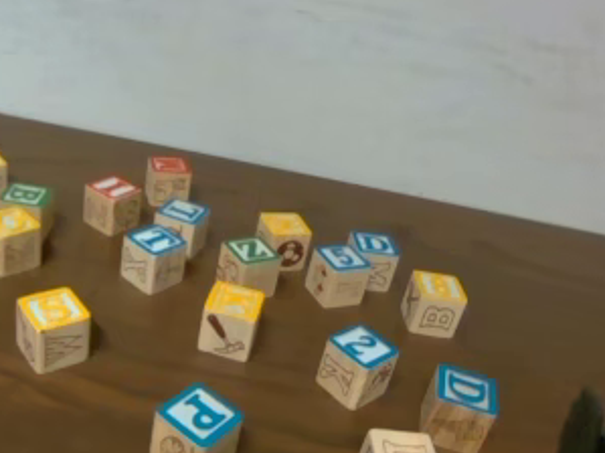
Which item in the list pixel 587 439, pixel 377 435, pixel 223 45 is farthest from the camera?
pixel 223 45

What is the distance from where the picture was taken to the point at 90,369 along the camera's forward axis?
34.0 centimetres

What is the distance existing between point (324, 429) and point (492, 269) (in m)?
0.26

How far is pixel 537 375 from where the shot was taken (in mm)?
434

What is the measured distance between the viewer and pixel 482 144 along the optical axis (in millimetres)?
621

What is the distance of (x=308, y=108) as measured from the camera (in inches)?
23.90

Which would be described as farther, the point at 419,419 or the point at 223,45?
the point at 223,45

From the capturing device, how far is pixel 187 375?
35.6 centimetres

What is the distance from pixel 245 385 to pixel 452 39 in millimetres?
363

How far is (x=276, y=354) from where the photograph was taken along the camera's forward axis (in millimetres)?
388

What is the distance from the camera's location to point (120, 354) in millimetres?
356

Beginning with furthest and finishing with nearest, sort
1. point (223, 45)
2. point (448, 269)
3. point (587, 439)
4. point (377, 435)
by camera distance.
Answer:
1. point (223, 45)
2. point (448, 269)
3. point (377, 435)
4. point (587, 439)

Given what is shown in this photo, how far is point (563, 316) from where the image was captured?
1.671 ft

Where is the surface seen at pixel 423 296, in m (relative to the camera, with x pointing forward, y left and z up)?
(0.432, -0.076, -0.045)

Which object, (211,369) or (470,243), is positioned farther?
(470,243)

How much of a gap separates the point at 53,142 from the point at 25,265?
0.21 meters

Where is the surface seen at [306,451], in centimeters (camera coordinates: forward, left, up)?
(32.8, -0.1, -11.4)

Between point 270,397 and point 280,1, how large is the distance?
0.35 metres

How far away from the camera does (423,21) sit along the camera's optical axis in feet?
1.88

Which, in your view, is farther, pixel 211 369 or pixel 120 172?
pixel 120 172

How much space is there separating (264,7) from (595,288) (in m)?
0.36

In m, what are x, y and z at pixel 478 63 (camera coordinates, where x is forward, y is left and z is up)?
(0.587, -0.147, 0.138)

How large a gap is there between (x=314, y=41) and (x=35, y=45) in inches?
9.98
